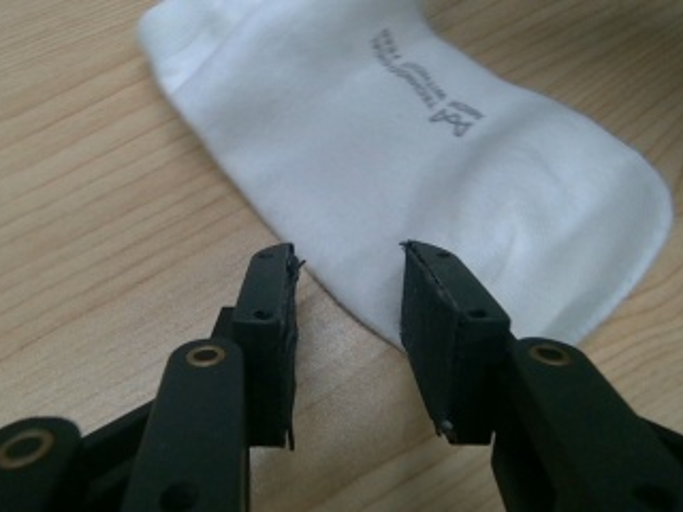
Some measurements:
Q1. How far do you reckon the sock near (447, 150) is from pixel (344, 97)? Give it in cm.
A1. about 3.4cm

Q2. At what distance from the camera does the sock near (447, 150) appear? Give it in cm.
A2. about 13.2cm

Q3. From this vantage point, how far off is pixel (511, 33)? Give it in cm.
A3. about 15.4cm

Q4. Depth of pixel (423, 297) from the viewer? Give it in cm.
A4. about 8.5cm

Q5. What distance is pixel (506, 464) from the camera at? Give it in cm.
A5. about 7.1cm

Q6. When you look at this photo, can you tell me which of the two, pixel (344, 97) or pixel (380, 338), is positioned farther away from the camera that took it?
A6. pixel (344, 97)

